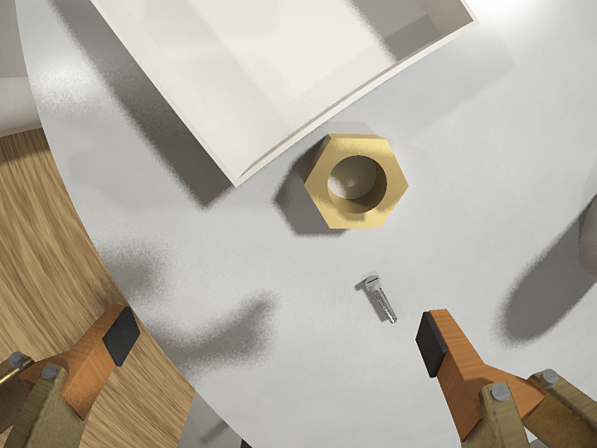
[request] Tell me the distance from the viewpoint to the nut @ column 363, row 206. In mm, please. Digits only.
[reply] 131
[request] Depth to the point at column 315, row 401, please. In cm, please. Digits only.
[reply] 20.6
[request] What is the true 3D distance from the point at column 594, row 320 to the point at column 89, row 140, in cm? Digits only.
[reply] 43.8
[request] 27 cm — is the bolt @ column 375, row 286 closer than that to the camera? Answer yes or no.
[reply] yes
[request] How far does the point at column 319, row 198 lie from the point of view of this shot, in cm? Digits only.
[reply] 12.2
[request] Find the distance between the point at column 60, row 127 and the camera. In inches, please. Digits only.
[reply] 5.1
